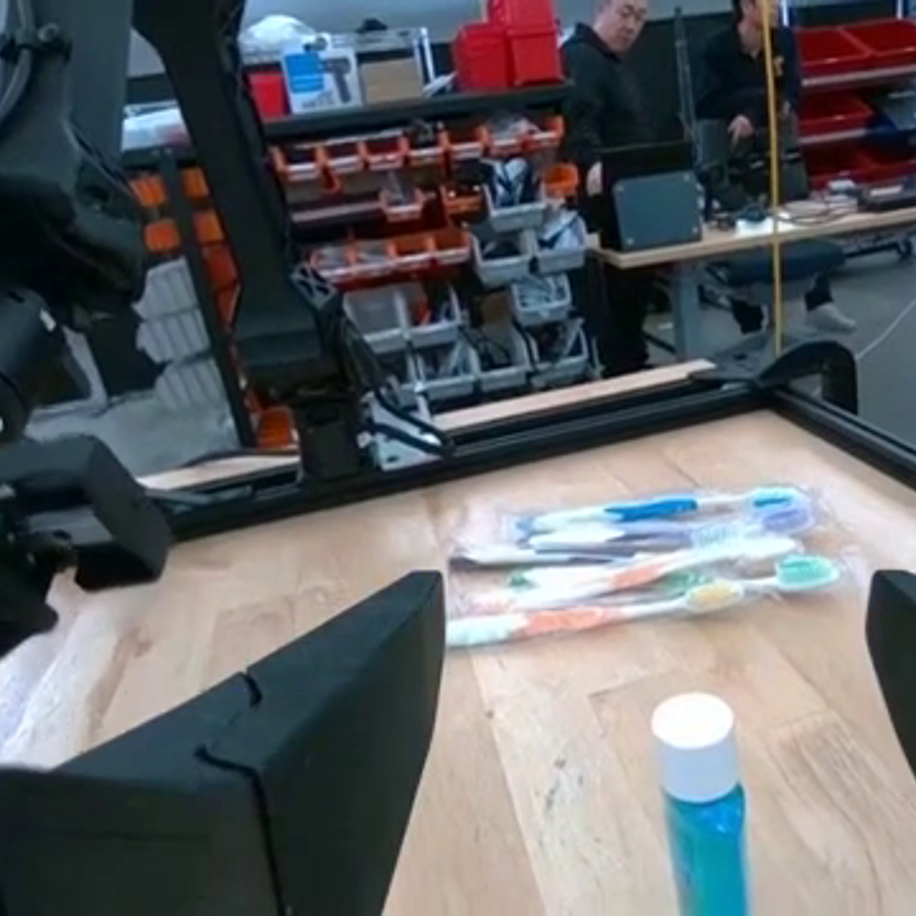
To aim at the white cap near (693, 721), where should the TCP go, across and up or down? To face the white cap near (693, 721) head-on, the hand should translate 0.9 inches right and 3.5 inches down.
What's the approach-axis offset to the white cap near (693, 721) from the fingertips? In the gripper's forward direction, the gap from the tips to the white cap near (693, 721) measures 3.6 inches.
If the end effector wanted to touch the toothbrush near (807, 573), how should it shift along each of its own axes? The hand-frame displacement from the fingertips to the toothbrush near (807, 573) is 4.5 inches right, 6.0 inches down and 11.6 inches forward.
